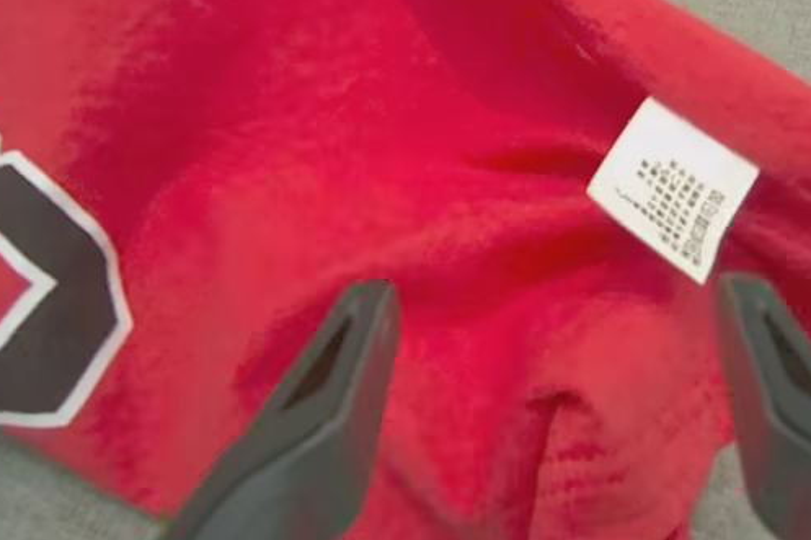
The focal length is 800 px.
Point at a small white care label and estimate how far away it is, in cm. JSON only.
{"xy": [674, 180], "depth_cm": 15.1}
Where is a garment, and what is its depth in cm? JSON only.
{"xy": [93, 62], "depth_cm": 16.1}
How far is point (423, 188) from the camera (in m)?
0.18
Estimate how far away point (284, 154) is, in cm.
18.0
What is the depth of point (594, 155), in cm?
17.2
